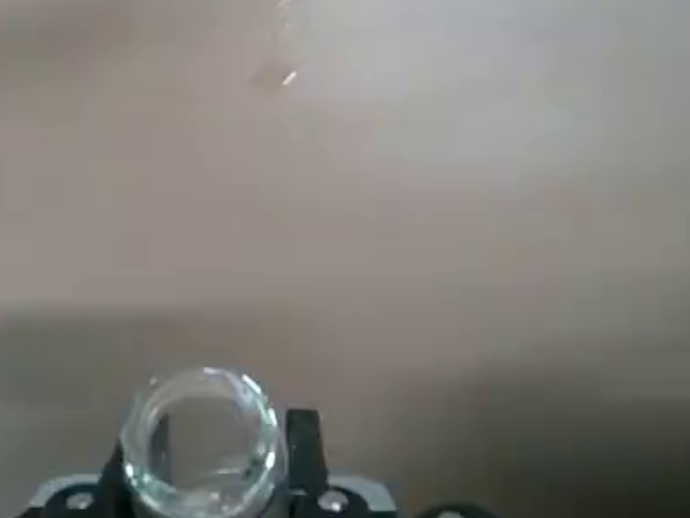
> Range to the sample vial near x=203, y=447? Give it in m.
The depth is 0.132 m.
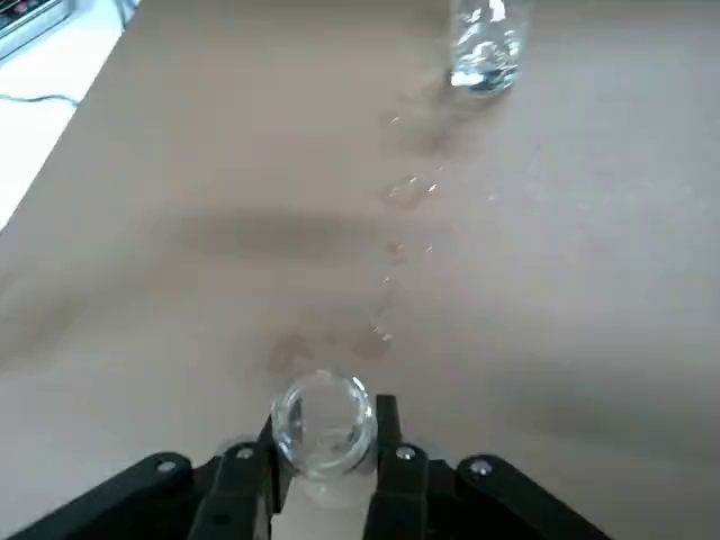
> Range to the spot at pixel x=505, y=216? Give it in m.
The depth is 0.304 m.
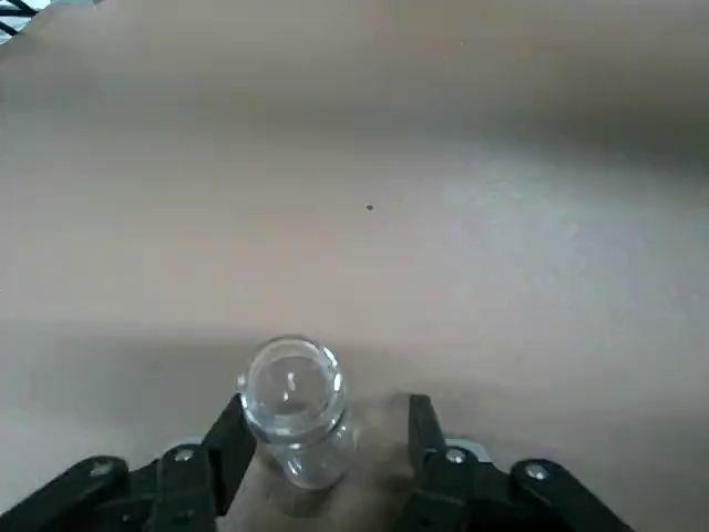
> Range to the spot at pixel x=463, y=515? Give it in m.
The depth is 0.077 m.
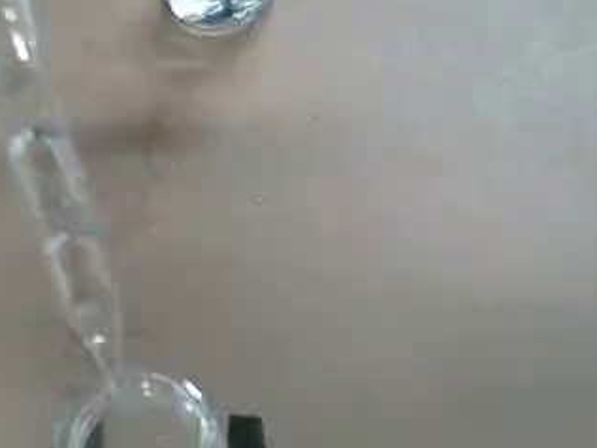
> Range to the spot at pixel x=364, y=17? Give it in m.
The depth is 0.346 m.
